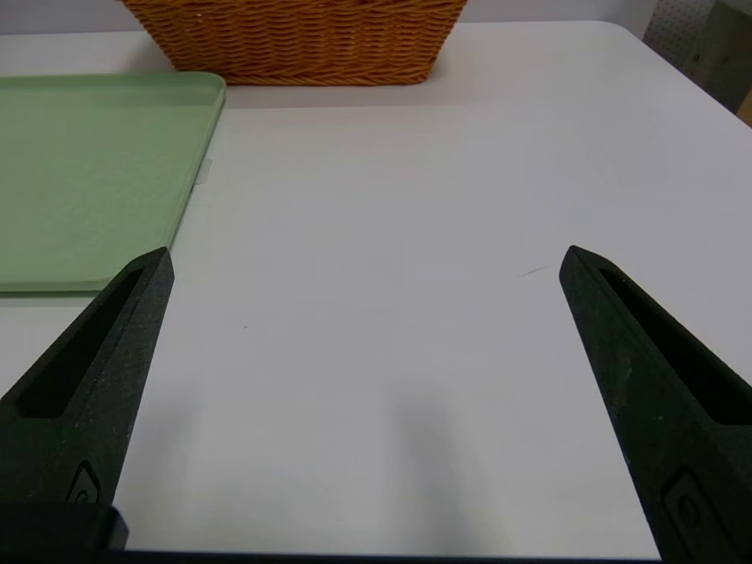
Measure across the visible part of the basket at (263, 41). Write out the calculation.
Physical size ~ 23.4 cm
Edges: (157, 42), (442, 42)
Size in the image = 442 - 157 = 285 px
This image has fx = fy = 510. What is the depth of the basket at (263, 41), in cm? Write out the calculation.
Depth = focal length * physical size / size in the image = 510 * 23.4 / 285 = 41.9 cm
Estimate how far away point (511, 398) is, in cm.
20.8
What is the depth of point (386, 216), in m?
0.301
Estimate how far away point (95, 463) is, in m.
0.077
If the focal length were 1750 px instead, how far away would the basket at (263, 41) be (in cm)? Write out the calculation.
Depth = focal length * physical size / size in the image = 1750 * 23.4 / 285 = 143.7 cm
